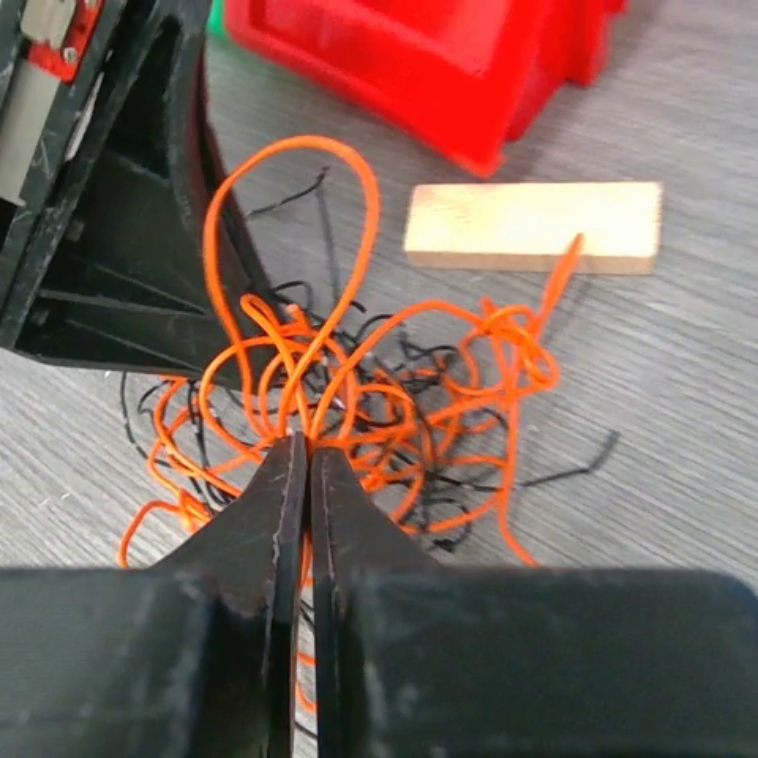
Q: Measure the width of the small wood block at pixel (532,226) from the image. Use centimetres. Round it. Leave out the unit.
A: 3
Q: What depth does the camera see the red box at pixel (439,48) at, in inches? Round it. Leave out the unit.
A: 8
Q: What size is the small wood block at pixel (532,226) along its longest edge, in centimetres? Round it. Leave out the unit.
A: 8
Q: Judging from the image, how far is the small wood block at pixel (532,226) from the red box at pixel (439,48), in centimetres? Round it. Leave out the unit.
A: 6
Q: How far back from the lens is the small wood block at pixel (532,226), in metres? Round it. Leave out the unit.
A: 0.21
